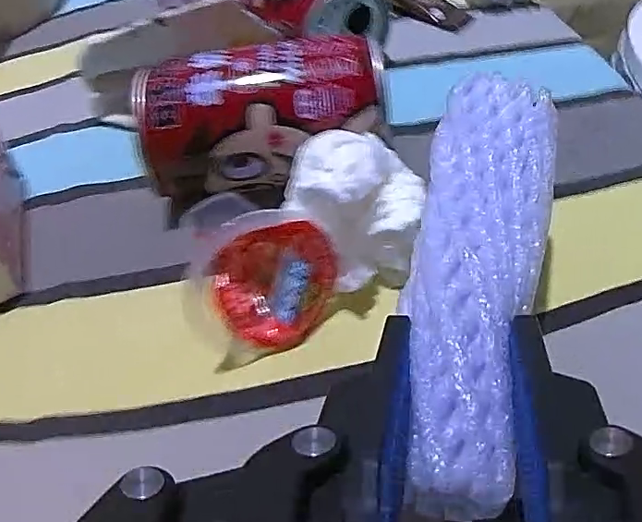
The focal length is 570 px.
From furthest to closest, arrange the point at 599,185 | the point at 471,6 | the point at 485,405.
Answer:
1. the point at 471,6
2. the point at 599,185
3. the point at 485,405

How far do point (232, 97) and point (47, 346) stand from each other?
10.4cm

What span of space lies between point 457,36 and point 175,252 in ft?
0.61

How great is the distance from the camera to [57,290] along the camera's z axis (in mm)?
192

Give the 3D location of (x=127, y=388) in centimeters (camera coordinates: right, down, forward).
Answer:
(-6.0, 3.9, 16.4)

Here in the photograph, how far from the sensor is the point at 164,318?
18.0 centimetres

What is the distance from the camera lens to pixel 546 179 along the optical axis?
131 millimetres

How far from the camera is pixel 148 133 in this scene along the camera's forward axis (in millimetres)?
181

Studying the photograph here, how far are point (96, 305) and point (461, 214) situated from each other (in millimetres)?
130

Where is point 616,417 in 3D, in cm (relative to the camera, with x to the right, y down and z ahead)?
(7.9, 4.6, 13.8)

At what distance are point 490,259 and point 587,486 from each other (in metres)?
0.06

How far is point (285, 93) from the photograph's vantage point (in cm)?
17.8

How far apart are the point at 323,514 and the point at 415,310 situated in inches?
2.00

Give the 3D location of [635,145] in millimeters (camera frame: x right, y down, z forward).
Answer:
(132, -47, 210)

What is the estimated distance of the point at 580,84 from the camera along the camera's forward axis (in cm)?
24.2

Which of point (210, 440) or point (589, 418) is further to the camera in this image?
point (210, 440)

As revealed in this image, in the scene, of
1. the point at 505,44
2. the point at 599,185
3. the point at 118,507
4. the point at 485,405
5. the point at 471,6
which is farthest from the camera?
the point at 471,6

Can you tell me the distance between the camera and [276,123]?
179 mm

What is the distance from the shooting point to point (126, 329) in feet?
0.58

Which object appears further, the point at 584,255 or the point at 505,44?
the point at 505,44

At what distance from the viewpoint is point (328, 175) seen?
0.521 feet

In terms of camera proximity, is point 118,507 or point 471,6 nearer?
point 118,507

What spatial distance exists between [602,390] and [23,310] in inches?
7.58
